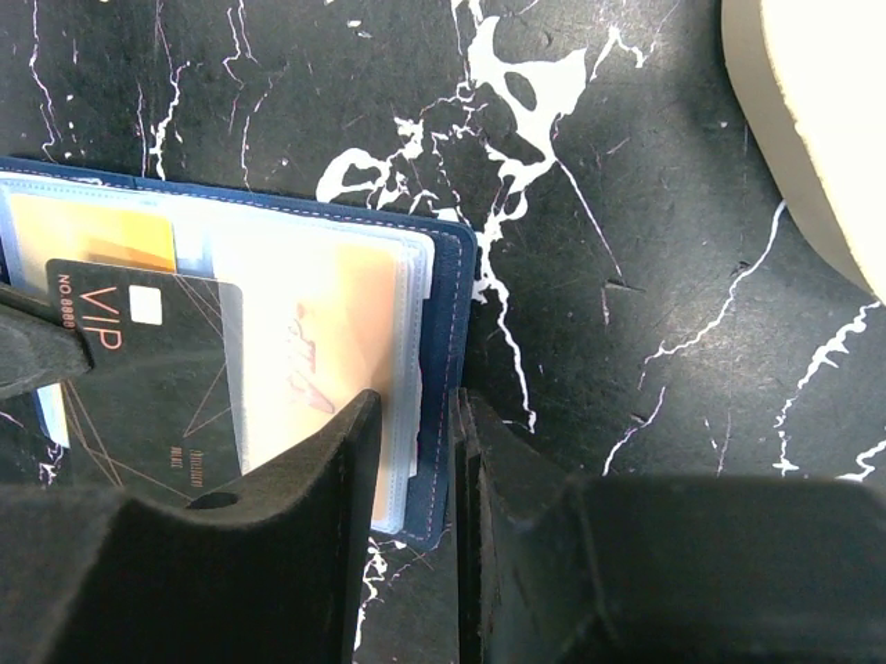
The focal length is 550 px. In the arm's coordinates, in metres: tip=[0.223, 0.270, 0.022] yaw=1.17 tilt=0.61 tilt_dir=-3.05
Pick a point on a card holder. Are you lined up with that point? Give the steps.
Card holder: at (447, 307)
Where the gripper would land if lowered vertically: (416, 395)
Offset right in the picture ≈ 0.008 m
Offset up in the picture ≈ 0.025 m
Picture right, in the arm's axes = (cos(yaw), sin(yaw)) = (cos(1.17), sin(1.17)) = (0.390, 0.921)
Picture up, in the arm's axes = (-sin(yaw), cos(yaw)) = (-0.921, 0.390)
Move = offset right × picture right + offset up × picture up = 0.008 × (0.390, 0.921) + 0.025 × (-0.921, 0.390) = (-0.020, 0.017) m
Goal = tip + move = (0.223, 0.270) + (-0.020, 0.017) = (0.203, 0.287) m
Distance to move = √((-0.020)² + 0.017²) = 0.026 m
Lined up (within 0.02 m)? 0.026 ≥ 0.02, so no
